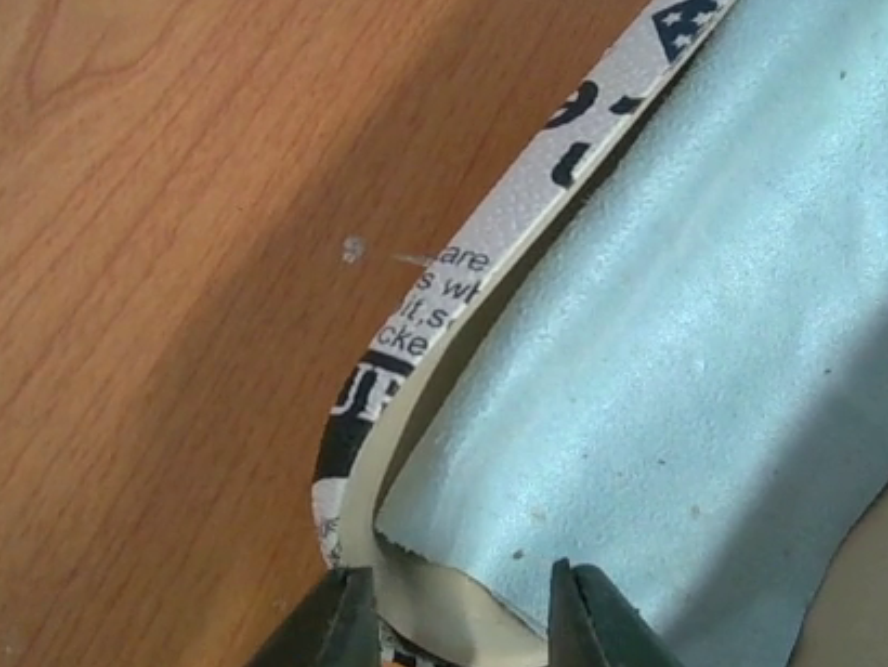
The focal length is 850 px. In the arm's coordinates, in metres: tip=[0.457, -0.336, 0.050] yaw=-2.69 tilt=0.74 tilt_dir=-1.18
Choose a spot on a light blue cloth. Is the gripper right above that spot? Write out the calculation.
Light blue cloth: pixel (756, 317)
Going straight down, the gripper lands at: (458, 617)
Gap right in the picture ≈ 0.044 m
Gap up in the picture ≈ 0.040 m
Picture right, in the arm's axes = (cos(yaw), sin(yaw)) = (cos(-2.69), sin(-2.69)) = (-0.900, -0.436)
Picture up, in the arm's axes = (-sin(yaw), cos(yaw)) = (0.436, -0.900)
Move = gap right · picture right + gap up · picture up = 0.044 · (-0.900, -0.436) + 0.040 · (0.436, -0.900) = (-0.022, -0.055) m
New position = tip + move = (0.457, -0.336) + (-0.022, -0.055) = (0.435, -0.391) m
Distance to move = √((-0.022)² + (-0.055)²) = 0.059 m
Lined up (within 0.02 m)? 0.059 ≥ 0.02, so no
